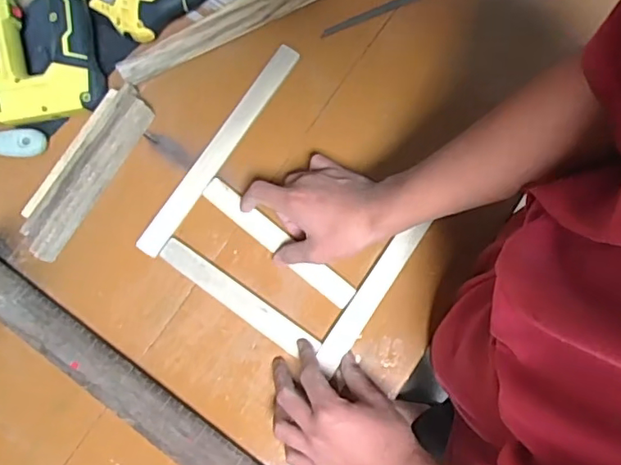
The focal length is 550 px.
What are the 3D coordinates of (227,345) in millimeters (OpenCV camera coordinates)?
(-91, 125, 602)

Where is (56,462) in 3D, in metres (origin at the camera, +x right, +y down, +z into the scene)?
(-0.268, 0.243, 0.580)

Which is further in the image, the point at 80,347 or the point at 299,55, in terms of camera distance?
the point at 299,55

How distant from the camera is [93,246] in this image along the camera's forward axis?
0.61 m

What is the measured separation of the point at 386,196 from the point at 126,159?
12.44 inches

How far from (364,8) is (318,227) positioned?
31.1cm

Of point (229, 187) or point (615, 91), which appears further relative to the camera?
point (229, 187)

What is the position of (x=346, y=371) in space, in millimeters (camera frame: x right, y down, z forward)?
(38, 143, 564)

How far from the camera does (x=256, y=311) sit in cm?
59.8

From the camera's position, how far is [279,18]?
661mm

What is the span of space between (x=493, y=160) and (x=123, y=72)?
43.9cm

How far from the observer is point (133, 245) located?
0.62 meters

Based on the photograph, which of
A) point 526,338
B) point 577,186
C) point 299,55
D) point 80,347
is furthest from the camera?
point 299,55

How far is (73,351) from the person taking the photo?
0.59 m

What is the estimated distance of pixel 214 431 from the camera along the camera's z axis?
57.2 cm

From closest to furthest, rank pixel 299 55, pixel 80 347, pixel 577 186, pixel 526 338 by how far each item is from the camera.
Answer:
1. pixel 526 338
2. pixel 577 186
3. pixel 80 347
4. pixel 299 55

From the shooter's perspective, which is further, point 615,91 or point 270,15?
point 270,15

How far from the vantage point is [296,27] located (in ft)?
2.16

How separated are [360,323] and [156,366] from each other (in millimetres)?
226

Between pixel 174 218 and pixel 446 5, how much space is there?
1.354ft

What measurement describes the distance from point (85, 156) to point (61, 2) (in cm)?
17.4

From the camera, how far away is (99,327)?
60.0 cm

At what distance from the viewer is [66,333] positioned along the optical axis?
59.2 cm
